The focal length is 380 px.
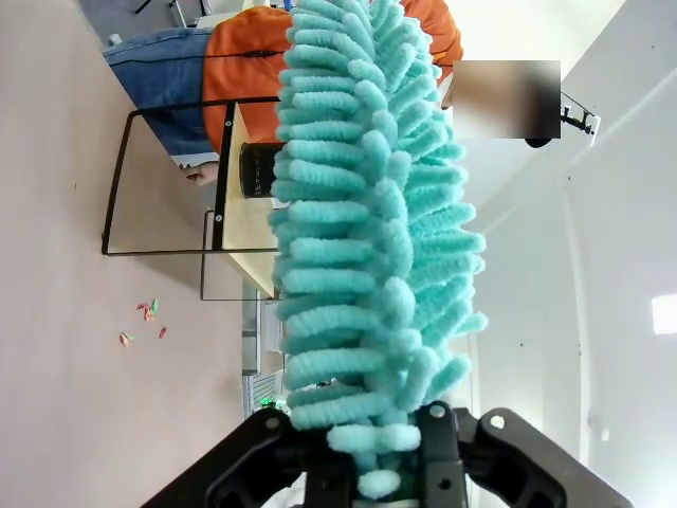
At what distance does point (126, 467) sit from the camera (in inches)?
16.52

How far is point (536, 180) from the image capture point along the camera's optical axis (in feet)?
11.160

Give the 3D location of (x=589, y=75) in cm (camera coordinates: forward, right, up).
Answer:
(251.9, 210.6, 171.2)

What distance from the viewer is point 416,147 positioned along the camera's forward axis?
11.5cm

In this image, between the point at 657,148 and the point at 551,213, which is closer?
the point at 657,148

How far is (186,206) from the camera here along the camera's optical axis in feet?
2.502

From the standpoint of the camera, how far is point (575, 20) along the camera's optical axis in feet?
7.265

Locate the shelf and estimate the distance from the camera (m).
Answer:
(238, 202), 0.510 m

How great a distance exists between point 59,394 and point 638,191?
10.461 ft

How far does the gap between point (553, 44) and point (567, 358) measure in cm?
266.6

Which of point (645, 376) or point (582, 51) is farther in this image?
point (582, 51)

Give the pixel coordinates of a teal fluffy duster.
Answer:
[370,222]

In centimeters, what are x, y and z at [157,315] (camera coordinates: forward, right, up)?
(60.5, -32.8, -7.3)

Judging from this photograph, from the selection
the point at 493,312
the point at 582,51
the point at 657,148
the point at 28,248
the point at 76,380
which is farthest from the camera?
the point at 493,312

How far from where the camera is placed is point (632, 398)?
2.093 meters

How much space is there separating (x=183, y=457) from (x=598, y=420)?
9.668 feet

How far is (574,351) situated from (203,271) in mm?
3009

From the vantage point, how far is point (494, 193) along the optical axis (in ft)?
13.328

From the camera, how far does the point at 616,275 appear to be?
2.409 metres

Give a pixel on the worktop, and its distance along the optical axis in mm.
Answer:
[63,350], 333 mm
